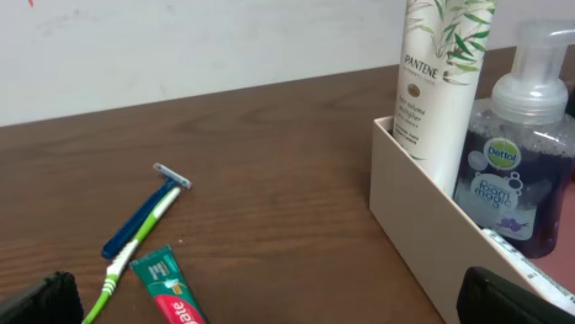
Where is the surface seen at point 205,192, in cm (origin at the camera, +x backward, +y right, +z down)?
(-40.6, -8.5, 3.1)

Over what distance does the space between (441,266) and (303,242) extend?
0.389ft

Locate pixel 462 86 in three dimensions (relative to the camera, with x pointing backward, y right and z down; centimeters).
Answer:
(-24.7, 10.5, -4.6)

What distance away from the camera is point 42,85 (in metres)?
0.550

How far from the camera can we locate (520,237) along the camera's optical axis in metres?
0.290

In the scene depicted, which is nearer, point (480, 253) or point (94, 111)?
point (480, 253)

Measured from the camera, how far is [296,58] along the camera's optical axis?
1.994 feet

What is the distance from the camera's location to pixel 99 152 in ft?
1.600

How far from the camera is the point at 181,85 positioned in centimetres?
59.4

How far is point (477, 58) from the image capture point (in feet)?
0.774

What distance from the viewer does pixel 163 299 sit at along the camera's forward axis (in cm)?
27.8

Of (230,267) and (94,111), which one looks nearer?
(230,267)

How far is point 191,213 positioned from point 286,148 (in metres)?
0.141

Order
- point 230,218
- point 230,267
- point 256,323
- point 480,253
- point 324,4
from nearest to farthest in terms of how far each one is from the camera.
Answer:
point 480,253 → point 256,323 → point 230,267 → point 230,218 → point 324,4

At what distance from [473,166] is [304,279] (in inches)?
5.81

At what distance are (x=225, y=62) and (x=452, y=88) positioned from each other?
40.4 centimetres

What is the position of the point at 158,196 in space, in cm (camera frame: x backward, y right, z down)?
(-39.0, -12.9, 3.4)

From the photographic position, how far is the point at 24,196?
0.421m

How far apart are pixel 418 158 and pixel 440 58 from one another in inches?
2.82

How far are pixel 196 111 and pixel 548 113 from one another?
42.9 cm

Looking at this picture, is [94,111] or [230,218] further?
[94,111]

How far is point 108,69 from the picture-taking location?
55.8 cm

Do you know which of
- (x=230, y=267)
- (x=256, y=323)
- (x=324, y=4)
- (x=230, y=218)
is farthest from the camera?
(x=324, y=4)
